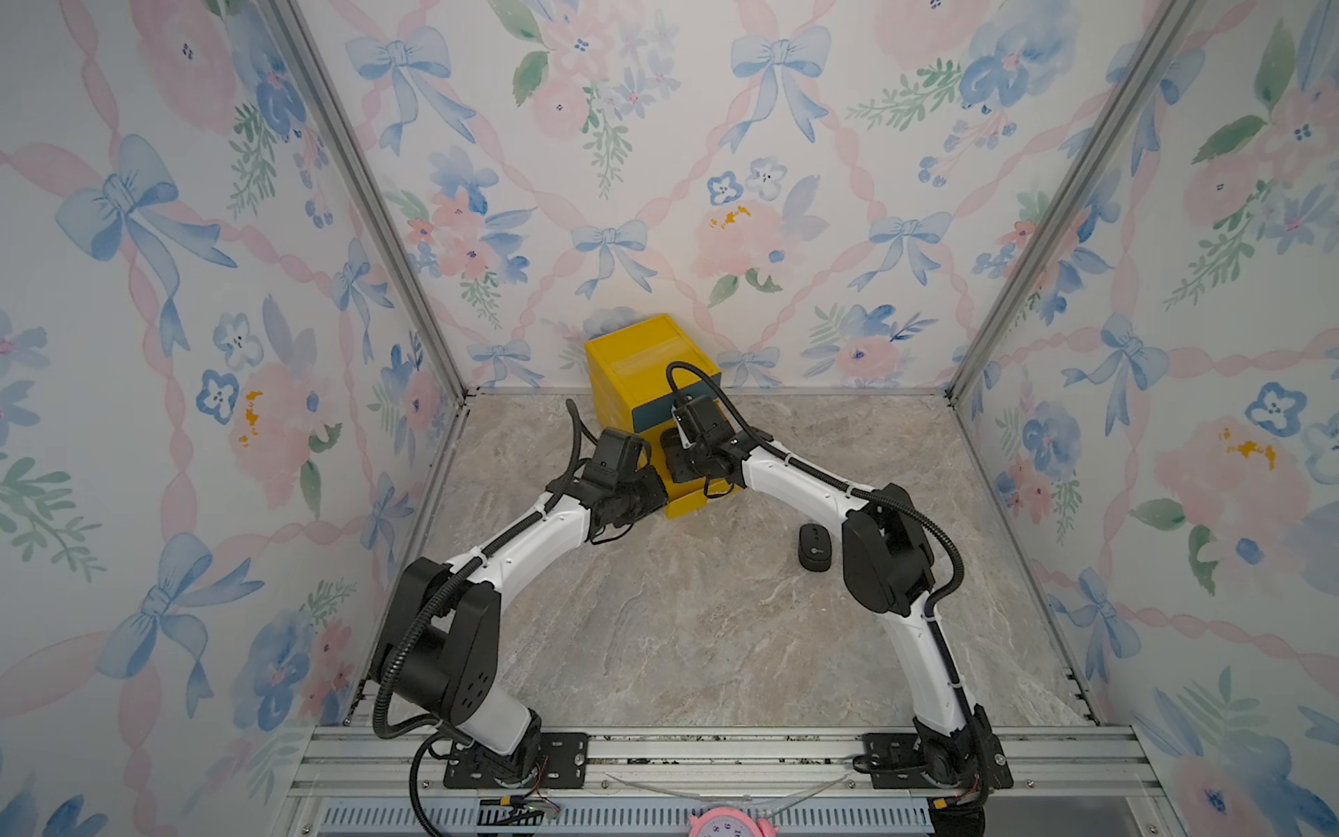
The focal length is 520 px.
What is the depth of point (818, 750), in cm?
77.9
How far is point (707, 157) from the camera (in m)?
0.88
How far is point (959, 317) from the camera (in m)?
1.12
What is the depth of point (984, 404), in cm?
118.7
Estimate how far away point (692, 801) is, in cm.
72.6
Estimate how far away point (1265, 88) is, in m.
0.61
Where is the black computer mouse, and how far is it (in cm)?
(815, 540), 96.7 cm
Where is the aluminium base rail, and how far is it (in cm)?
(1029, 780), 74.4 cm
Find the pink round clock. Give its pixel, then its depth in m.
(716, 821), 0.691 m
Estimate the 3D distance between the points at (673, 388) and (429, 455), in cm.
63.5
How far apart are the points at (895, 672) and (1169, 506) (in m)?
0.45
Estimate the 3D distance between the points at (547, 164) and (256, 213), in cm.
42.7
